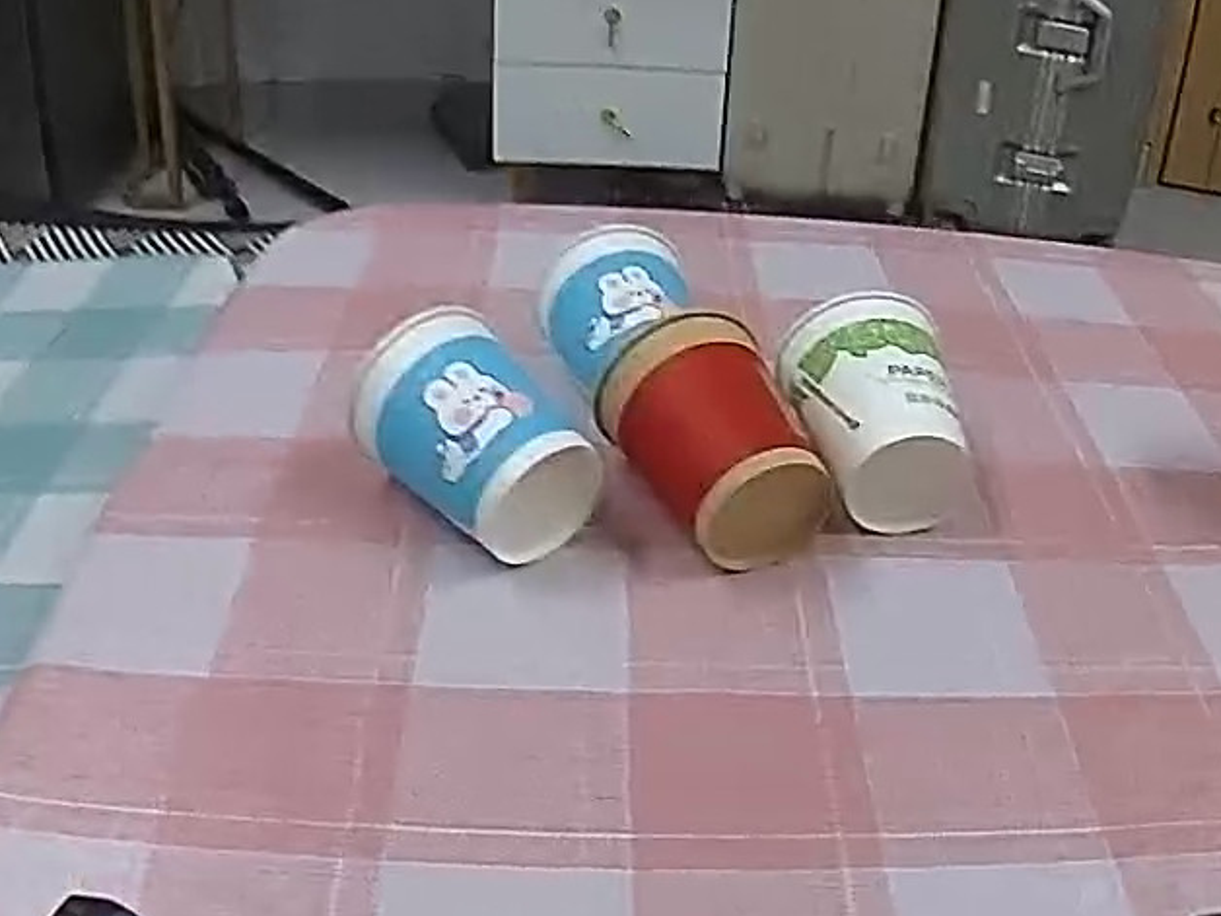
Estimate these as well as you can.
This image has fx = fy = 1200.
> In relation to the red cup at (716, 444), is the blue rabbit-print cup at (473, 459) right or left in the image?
left
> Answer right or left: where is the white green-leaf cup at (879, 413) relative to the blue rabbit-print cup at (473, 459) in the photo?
right
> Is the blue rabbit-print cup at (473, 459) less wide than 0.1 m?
yep
